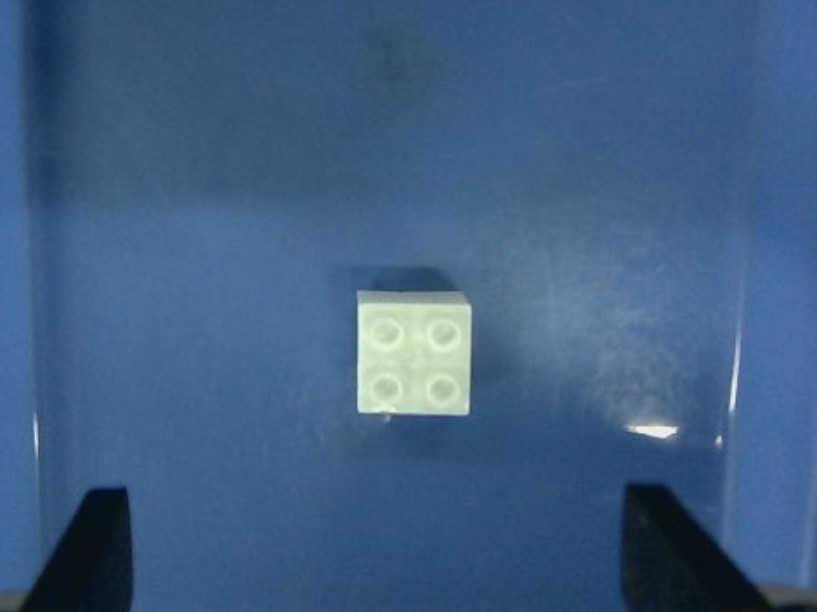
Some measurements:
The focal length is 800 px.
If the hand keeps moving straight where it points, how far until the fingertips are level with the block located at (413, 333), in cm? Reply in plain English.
Measured along the approach axis, the fingertips are short of the block located at (413, 333) by 8.1 cm.

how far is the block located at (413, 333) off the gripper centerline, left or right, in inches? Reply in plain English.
The left-right offset of the block located at (413, 333) with respect to the end effector is 0.6 in to the right.

